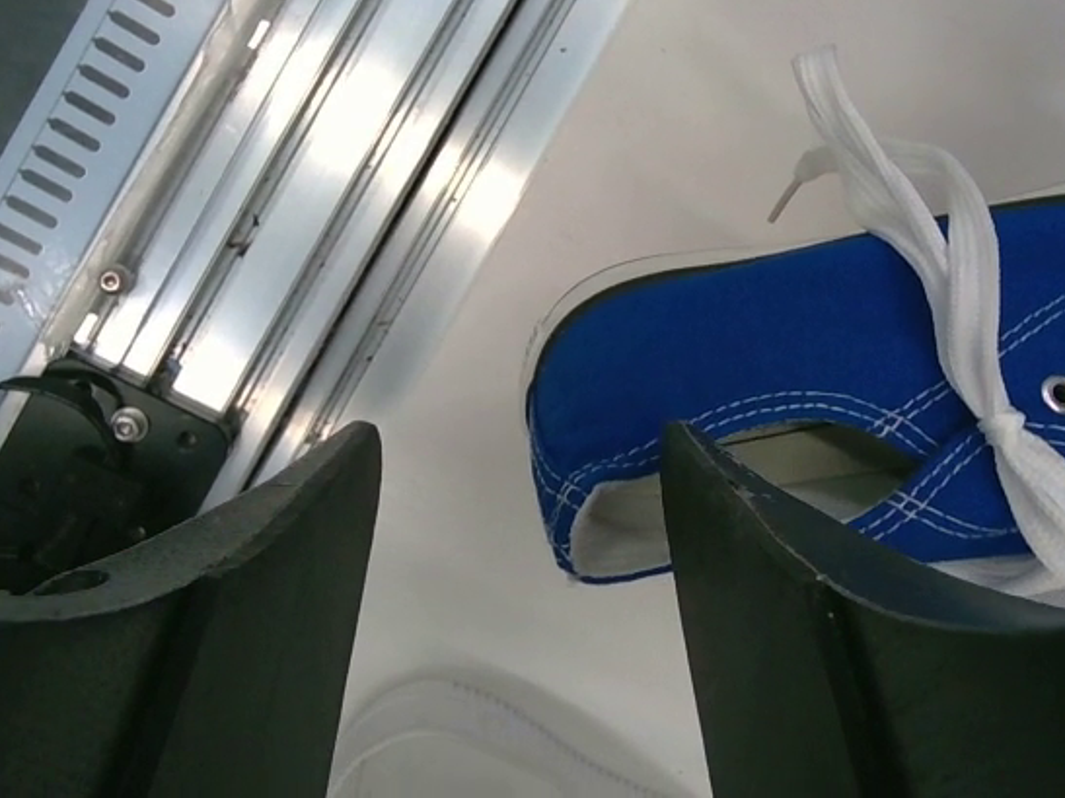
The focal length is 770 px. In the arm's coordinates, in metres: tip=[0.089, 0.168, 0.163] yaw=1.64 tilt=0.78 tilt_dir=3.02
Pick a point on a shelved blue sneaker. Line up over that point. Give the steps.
Shelved blue sneaker: at (947, 380)
Going straight down, the gripper lands at: (449, 343)
Error right in the picture: about 0.092 m
Error up in the picture: about 0.010 m (as if seen from straight overhead; perspective puts the point's pixel below the landing spot)
Picture right, in the arm's axes = (cos(yaw), sin(yaw)) = (cos(1.64), sin(1.64)) = (-0.069, 0.998)
Picture up, in the arm's axes = (-sin(yaw), cos(yaw)) = (-0.998, -0.069)
Move = error right * picture right + error up * picture up = 0.092 * (-0.069, 0.998) + 0.010 * (-0.998, -0.069) = (-0.016, 0.091) m
Target = tip + move = (0.089, 0.168) + (-0.016, 0.091) = (0.073, 0.259) m
Length of the move = sqrt((-0.016)^2 + 0.091^2) = 0.092 m
Lined up already (within 0.02 m)? 0.092 >= 0.02, so no
